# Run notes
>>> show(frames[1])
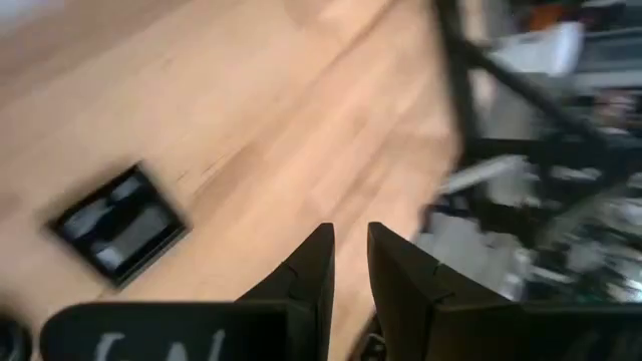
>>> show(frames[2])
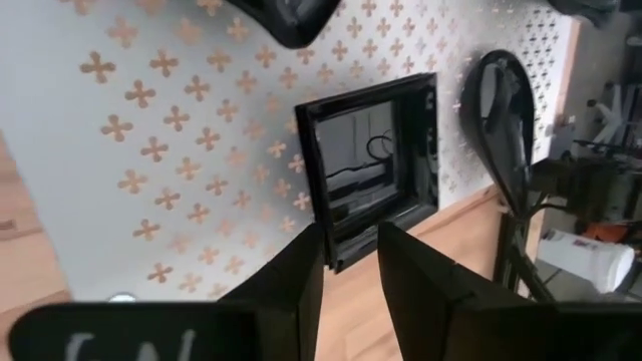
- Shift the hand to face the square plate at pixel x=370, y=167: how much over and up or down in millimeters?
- 10 mm right / 14 mm up
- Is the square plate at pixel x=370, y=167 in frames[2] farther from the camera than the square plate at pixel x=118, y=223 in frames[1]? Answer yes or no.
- no
